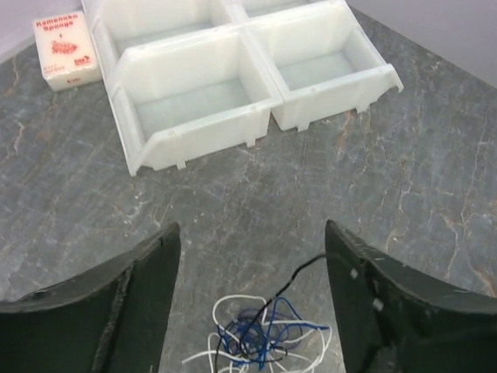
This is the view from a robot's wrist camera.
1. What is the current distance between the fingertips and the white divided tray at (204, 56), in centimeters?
approx. 32.7 cm
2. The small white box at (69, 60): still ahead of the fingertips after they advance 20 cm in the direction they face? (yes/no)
yes
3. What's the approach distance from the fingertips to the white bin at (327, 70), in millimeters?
approx. 364 mm
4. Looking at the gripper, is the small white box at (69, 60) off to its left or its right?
left
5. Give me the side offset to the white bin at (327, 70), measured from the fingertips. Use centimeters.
10.6 cm right
